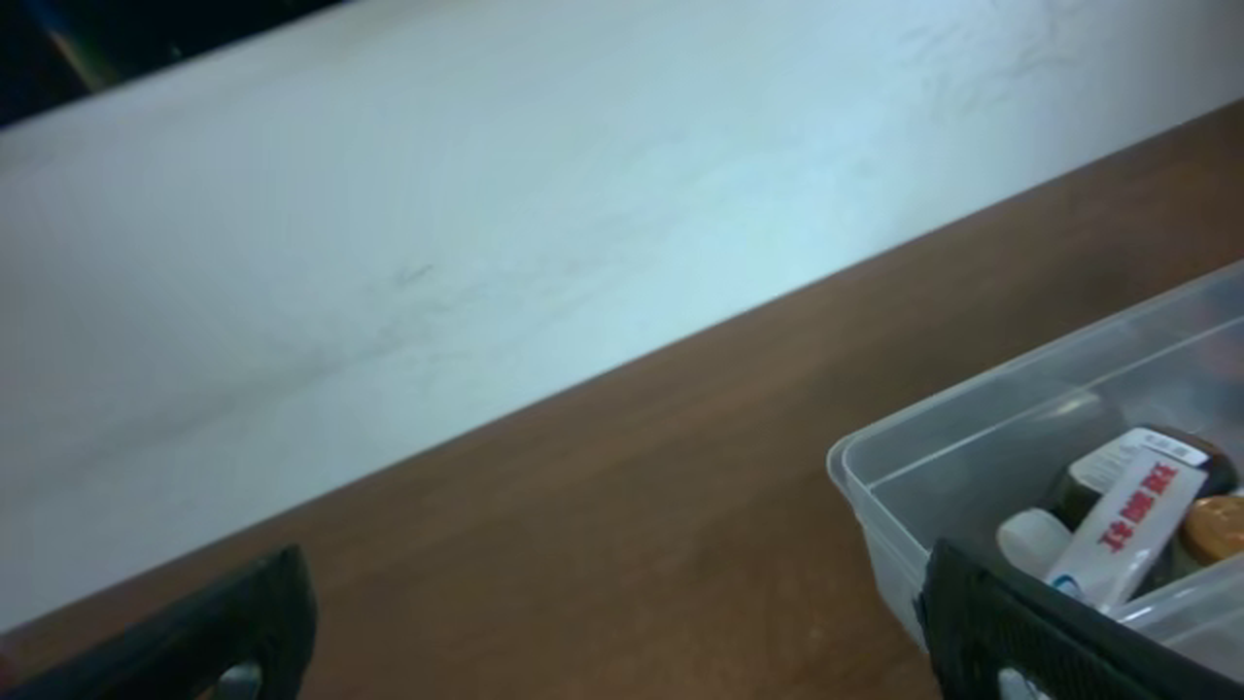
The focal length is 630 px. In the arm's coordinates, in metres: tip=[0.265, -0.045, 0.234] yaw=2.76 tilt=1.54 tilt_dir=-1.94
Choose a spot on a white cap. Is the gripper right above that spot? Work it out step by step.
White cap: pixel (1035, 537)
Where the gripper would land: below the image
Offset right in the image ≈ 0.144 m
Offset up in the image ≈ 0.164 m
Image right, in the arm's axes = (cos(yaw), sin(yaw)) = (cos(2.76), sin(2.76)) = (-0.928, 0.372)
Image up, in the arm's axes = (-sin(yaw), cos(yaw)) = (-0.372, -0.928)
Move = offset right × image right + offset up × image up = 0.144 × (-0.928, 0.372) + 0.164 × (-0.372, -0.928) = (-0.195, -0.099) m
Target = tip + move = (0.265, -0.045) + (-0.195, -0.099) = (0.070, -0.144) m
Length of the move = √((-0.195)² + (-0.099)²) = 0.219 m
Lined up (within 0.02 m)? 0.219 ≥ 0.02, so no
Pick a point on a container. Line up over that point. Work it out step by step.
Container: pixel (953, 465)
Where the gripper would land: below the image
Offset right in the image ≈ 0.123 m
Offset up in the image ≈ 0.203 m
Image right, in the arm's axes = (cos(yaw), sin(yaw)) = (cos(2.76), sin(2.76)) = (-0.928, 0.372)
Image up, in the arm's axes = (-sin(yaw), cos(yaw)) = (-0.372, -0.928)
Move = offset right × image right + offset up × image up = 0.123 × (-0.928, 0.372) + 0.203 × (-0.372, -0.928) = (-0.190, -0.143) m
Target = tip + move = (0.265, -0.045) + (-0.190, -0.143) = (0.075, -0.188) m
Length of the move = √((-0.190)² + (-0.143)²) = 0.238 m
Lined up before moving (within 0.02 m)? 0.238 ≥ 0.02, so no
